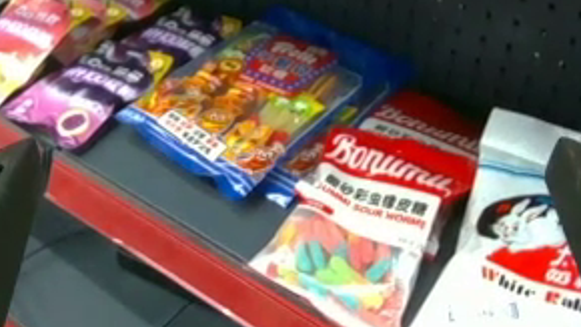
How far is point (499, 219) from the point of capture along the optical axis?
50.3 centimetres

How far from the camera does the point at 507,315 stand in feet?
1.53

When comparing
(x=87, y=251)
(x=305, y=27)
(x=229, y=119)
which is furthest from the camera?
(x=87, y=251)

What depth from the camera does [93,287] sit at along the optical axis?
997 millimetres

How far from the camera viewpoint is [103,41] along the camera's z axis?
0.75 metres

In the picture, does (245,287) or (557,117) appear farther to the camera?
(557,117)

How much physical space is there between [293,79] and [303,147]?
82mm

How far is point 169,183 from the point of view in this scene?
0.58 meters

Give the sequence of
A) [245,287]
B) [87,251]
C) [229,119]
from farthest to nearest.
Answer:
[87,251]
[229,119]
[245,287]

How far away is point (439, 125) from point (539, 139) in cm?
11.7

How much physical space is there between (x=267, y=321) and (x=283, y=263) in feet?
0.15

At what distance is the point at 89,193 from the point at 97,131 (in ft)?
0.21

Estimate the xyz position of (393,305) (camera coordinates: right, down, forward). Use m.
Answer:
(0.074, 0.103, 0.479)

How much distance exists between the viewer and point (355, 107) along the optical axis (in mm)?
646

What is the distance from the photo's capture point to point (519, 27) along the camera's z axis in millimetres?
606

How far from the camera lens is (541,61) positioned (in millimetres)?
613

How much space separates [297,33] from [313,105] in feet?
0.40

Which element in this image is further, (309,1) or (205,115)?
(309,1)

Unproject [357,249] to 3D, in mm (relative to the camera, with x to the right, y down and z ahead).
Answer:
(51, 66, 506)

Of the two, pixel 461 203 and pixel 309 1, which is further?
pixel 309 1

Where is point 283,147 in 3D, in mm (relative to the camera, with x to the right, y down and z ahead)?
(-6, -13, 582)

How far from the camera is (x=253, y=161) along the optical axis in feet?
1.86

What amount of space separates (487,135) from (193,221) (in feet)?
0.83
